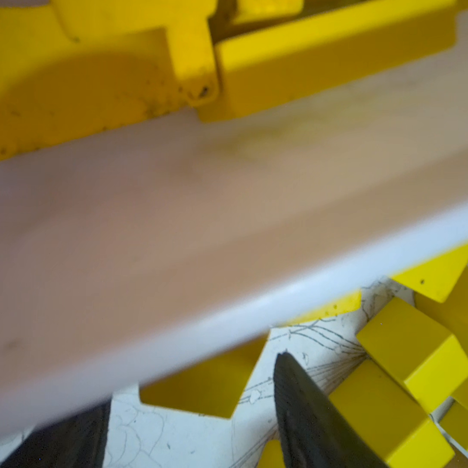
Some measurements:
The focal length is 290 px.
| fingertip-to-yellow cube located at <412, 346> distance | 8.2 centimeters |
